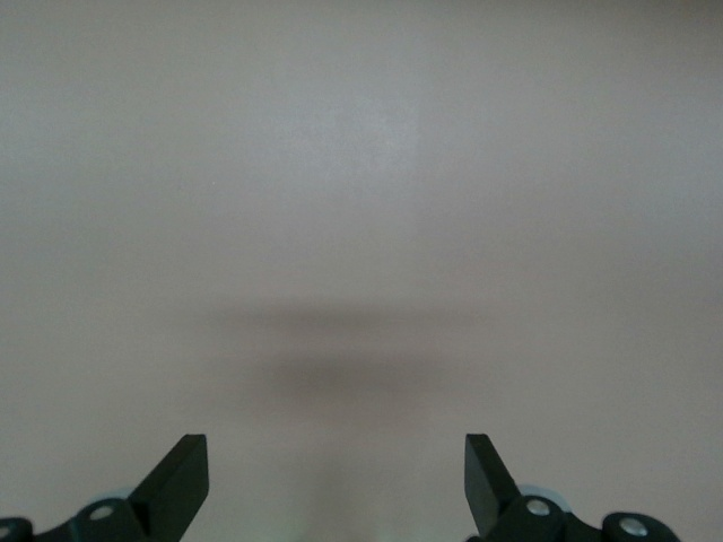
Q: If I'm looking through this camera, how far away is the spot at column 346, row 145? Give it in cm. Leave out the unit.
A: 56.7
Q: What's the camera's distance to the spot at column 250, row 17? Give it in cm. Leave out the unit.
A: 53.6
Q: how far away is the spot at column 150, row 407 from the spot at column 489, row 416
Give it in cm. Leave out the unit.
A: 49.1
